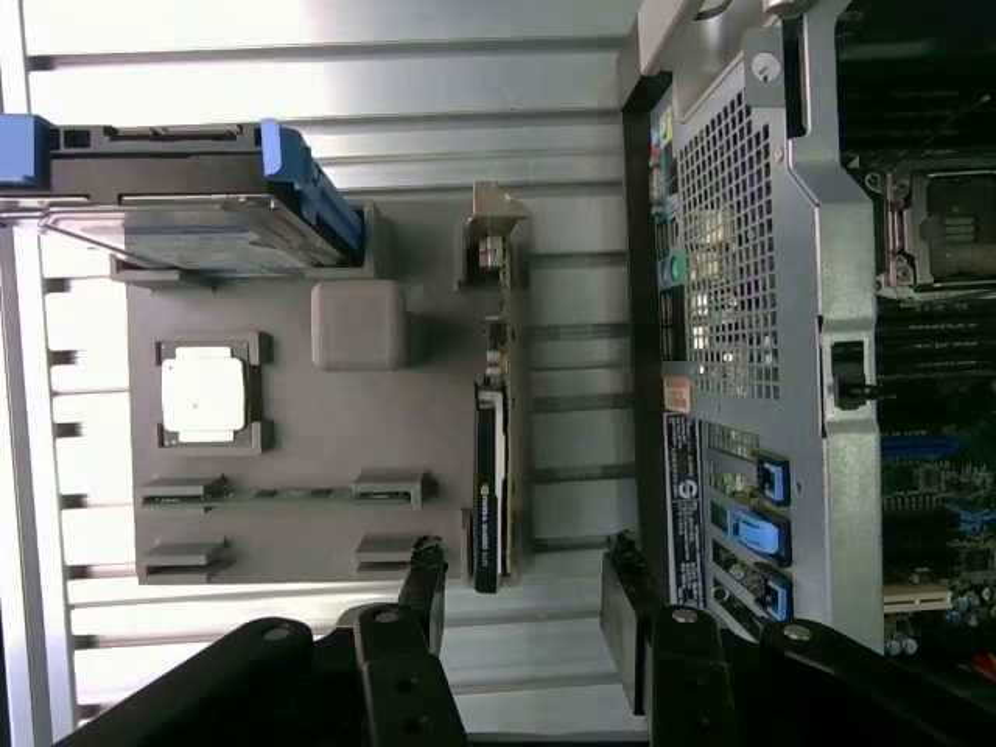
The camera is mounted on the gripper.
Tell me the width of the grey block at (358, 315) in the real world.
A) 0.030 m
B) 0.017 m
A
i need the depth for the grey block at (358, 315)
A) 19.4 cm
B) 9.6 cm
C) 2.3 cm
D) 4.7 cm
A
